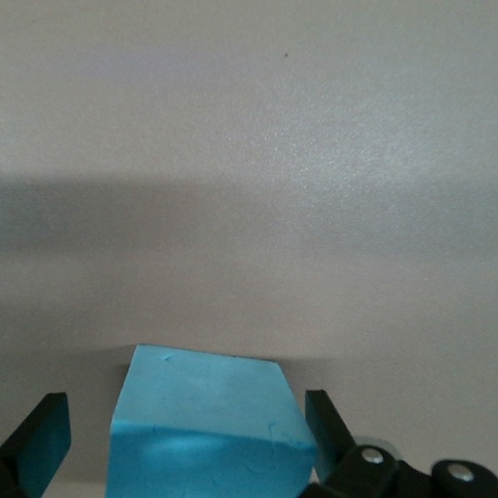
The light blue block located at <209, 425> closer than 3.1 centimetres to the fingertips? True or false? false
